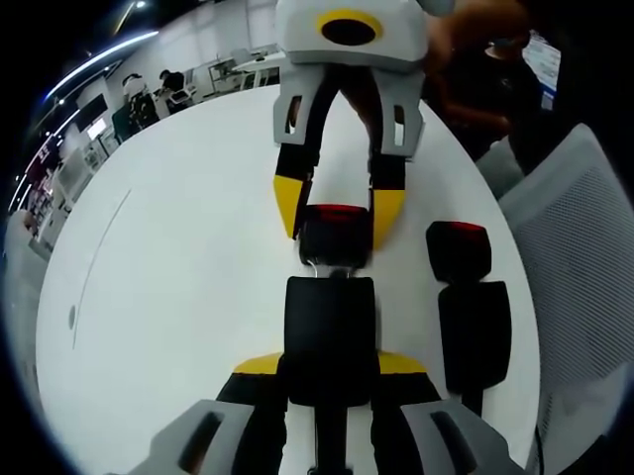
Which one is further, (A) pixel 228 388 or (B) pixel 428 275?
(B) pixel 428 275

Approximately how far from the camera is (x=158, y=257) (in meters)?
0.167

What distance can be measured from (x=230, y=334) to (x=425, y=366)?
0.137m

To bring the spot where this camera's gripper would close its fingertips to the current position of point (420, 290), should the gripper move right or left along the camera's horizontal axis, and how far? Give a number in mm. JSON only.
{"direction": "right", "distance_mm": 65}

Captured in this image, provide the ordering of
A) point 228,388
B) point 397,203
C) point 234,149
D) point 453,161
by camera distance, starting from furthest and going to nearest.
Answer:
point 234,149, point 453,161, point 397,203, point 228,388

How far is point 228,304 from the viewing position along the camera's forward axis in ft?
0.469

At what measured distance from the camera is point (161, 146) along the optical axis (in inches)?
12.39

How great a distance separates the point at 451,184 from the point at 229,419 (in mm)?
267

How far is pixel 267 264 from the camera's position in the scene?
158 mm

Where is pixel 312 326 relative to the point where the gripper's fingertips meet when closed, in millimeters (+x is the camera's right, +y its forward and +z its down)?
(-11, -15, -22)

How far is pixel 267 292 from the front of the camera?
5.80 inches

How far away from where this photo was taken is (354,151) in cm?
23.0

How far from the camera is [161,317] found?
0.136m

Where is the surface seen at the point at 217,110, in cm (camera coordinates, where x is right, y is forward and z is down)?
(-27.0, 37.7, -35.2)

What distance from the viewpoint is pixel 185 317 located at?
5.39 inches

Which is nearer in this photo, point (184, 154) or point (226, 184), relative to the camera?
point (226, 184)

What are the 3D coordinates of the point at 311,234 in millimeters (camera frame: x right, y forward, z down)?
(-11, 142, -13)

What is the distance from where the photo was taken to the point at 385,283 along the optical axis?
14.7 cm

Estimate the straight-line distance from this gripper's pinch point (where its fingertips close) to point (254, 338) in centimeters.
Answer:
5.6

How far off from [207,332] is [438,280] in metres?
0.180

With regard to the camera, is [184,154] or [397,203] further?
[184,154]

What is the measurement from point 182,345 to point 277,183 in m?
0.144

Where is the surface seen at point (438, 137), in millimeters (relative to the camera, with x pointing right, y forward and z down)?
(175, 261, -183)

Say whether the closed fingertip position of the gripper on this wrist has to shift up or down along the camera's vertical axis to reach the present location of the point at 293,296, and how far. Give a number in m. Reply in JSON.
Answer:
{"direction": "up", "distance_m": 0.036}

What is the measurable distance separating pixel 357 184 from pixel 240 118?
11.81 inches

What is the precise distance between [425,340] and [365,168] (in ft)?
0.582

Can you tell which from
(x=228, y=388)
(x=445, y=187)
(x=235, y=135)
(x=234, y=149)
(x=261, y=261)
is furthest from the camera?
(x=235, y=135)
